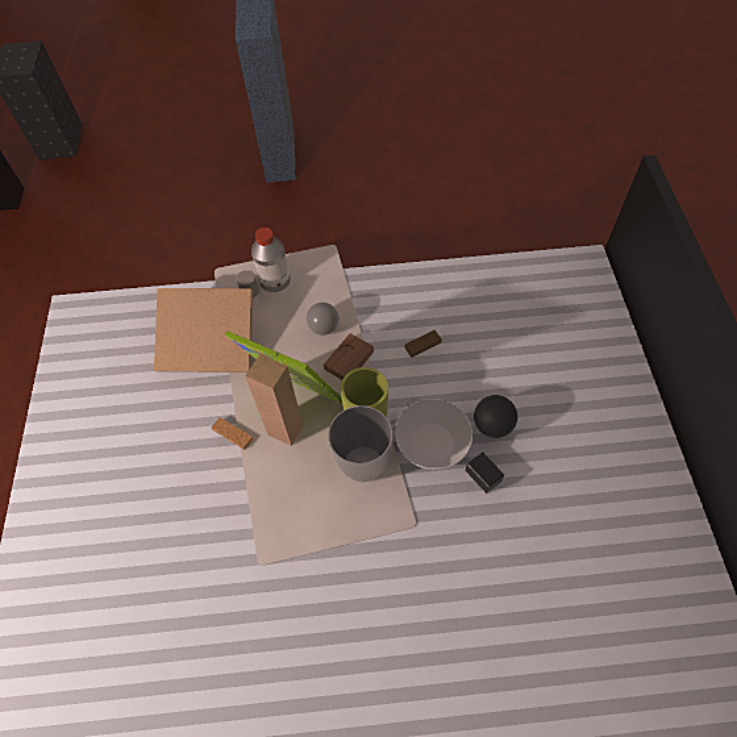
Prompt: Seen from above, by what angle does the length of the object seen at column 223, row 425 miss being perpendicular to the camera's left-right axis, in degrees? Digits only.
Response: 54

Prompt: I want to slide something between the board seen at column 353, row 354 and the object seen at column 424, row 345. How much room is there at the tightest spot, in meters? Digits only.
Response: 0.053

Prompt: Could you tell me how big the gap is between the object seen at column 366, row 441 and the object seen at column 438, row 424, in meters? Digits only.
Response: 0.015

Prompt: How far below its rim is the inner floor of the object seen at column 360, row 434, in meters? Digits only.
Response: 0.104

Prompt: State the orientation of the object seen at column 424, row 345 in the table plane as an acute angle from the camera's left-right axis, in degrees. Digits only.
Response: 29

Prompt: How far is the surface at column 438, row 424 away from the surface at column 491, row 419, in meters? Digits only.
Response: 0.092

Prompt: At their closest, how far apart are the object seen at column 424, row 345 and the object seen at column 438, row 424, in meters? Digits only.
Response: 0.109

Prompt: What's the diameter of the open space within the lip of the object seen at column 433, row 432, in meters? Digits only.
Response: 0.114

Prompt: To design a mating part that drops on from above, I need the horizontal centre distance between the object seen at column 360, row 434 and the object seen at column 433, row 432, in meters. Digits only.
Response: 0.113

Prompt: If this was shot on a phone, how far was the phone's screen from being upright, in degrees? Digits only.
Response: 59

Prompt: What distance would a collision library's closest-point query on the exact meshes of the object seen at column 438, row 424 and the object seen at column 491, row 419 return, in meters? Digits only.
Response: 0.012

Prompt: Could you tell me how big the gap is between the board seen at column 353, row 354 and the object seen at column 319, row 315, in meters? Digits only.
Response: 0.024

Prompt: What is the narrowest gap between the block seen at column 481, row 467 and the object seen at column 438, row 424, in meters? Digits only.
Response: 0.012

